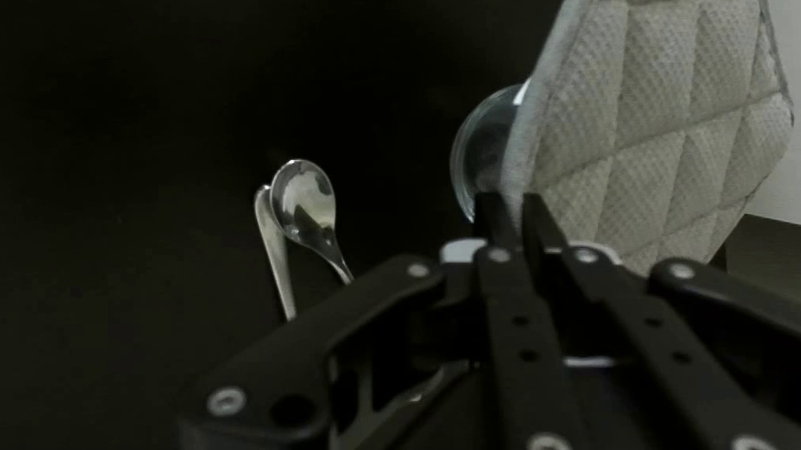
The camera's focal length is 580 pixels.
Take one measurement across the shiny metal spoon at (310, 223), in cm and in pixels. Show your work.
True span ≈ 2.9 cm
Endpoints: (282, 230), (335, 218)
Span in pixels = sqrt((335 - 282)^2 + (230 - 218)^2) = 54 px
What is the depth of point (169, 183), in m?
0.266
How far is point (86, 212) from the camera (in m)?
0.251
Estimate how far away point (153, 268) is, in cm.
26.8
